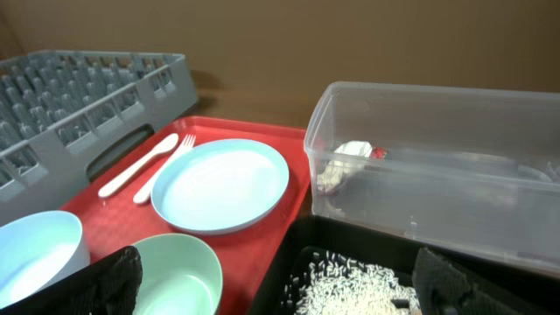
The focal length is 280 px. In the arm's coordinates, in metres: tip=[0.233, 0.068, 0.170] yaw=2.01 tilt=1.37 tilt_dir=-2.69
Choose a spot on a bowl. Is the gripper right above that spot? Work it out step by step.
Bowl: pixel (44, 246)
Where the gripper would land: below the picture
Error right in the picture ≈ -0.275 m
Error up in the picture ≈ 0.138 m
Picture right, in the arm's axes = (cos(yaw), sin(yaw)) = (cos(2.01), sin(2.01)) = (-0.425, 0.905)
Picture up, in the arm's axes = (-sin(yaw), cos(yaw)) = (-0.905, -0.425)
Move = error right · picture right + error up · picture up = -0.275 · (-0.425, 0.905) + 0.138 · (-0.905, -0.425) = (-0.008, -0.308) m
Target = tip + move = (0.233, 0.068) + (-0.008, -0.308) = (0.225, -0.240) m
Distance to move = √((-0.008)² + (-0.308)²) = 0.308 m
Lined up (within 0.02 m)? 0.308 ≥ 0.02, so no
